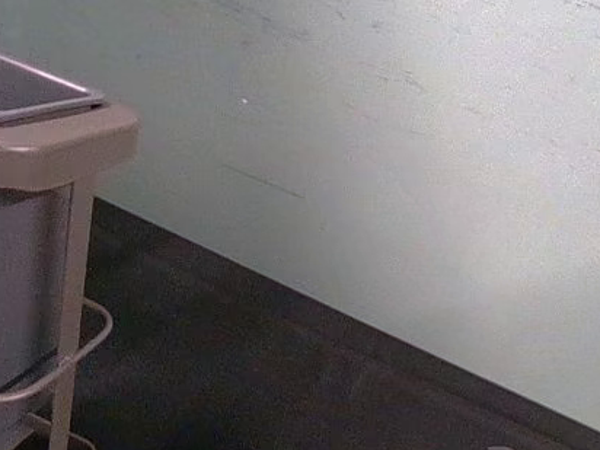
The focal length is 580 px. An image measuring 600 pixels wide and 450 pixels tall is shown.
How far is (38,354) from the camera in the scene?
0.686ft

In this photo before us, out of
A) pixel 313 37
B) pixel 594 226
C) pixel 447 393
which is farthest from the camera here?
pixel 313 37

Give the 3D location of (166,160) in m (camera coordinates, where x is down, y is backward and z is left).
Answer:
(-0.086, -0.791, 0.179)

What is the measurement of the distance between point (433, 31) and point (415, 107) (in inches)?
3.21

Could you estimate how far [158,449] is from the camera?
43.9 cm

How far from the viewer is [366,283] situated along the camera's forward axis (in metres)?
0.742

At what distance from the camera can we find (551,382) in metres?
0.694

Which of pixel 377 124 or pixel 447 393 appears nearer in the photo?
pixel 447 393

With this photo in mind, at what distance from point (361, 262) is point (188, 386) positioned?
0.310 meters

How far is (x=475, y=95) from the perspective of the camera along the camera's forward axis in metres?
0.621

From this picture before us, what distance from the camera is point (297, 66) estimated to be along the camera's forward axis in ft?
2.246

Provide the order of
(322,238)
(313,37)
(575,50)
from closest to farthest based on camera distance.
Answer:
(575,50) < (313,37) < (322,238)

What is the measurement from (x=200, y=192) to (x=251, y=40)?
214mm

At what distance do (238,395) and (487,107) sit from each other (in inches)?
15.67

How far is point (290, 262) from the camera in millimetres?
774

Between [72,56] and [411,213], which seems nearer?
[411,213]

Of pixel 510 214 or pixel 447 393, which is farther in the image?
pixel 510 214

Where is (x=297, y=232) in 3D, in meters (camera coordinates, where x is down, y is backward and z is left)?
(0.010, -0.754, 0.002)

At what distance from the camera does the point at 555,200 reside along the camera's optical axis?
2.047 feet

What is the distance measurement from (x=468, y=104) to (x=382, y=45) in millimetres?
115

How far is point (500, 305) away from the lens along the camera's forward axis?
2.251ft

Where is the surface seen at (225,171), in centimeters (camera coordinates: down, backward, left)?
(-7.0, -76.4, 9.7)

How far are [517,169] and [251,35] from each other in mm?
346
